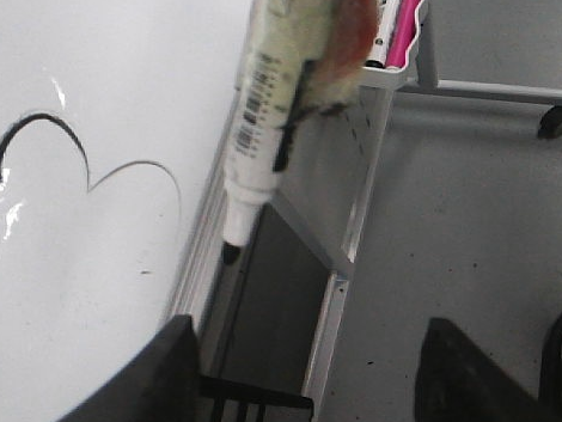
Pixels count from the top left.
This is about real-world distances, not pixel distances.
Measure the straight-line distance from pixel [463, 148] to pixel [415, 171]. Tell me briefly.
Straight line: 10.1 cm.

Please tell me the depth of pixel [484, 75] as seen from the camera. Tell me briefly.
Maybe 115.8 cm.

Which of the two, pixel [355, 405] or pixel [36, 367], is further from the camera? Answer in a sentence.
I'd go with pixel [355, 405].

Compute the depth of pixel [353, 403] in camera coordinates. Answer in a sentence.
That's 101.6 cm.

